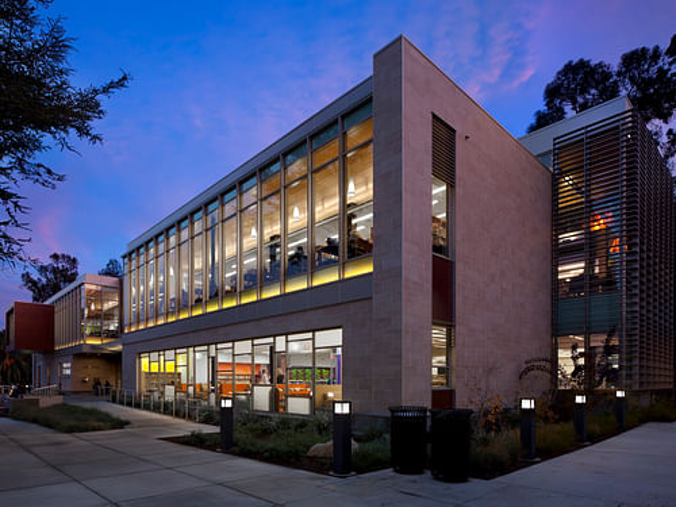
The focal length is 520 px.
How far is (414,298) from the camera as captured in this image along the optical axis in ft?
48.4

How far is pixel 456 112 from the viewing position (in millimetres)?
17712

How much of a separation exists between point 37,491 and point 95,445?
18.9 ft

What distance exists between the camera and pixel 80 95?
10729 millimetres

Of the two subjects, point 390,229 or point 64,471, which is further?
point 390,229

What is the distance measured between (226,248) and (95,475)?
16144mm

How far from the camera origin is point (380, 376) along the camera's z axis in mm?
14523

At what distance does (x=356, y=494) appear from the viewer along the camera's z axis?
786 centimetres

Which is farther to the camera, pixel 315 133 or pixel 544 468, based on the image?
pixel 315 133

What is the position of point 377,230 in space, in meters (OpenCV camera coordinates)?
(1.17, -0.68, 15.34)

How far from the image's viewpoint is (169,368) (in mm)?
30023

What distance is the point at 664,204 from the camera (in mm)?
26334

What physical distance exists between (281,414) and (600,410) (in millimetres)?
10962

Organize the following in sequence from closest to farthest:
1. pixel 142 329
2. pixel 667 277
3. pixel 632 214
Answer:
pixel 632 214
pixel 667 277
pixel 142 329

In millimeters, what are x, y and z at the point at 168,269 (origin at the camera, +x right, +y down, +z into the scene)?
(-10242, 977, 31078)

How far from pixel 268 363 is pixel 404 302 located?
26.3ft

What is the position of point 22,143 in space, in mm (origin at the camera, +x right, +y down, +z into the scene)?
(-6705, -2326, 10886)

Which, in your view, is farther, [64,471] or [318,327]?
[318,327]

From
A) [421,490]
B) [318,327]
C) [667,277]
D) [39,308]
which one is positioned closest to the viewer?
[421,490]

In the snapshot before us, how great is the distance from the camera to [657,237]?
79.8 ft

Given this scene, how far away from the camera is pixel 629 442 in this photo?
1307 cm

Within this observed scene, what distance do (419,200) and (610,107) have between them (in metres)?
12.2

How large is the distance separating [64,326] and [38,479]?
1874 inches
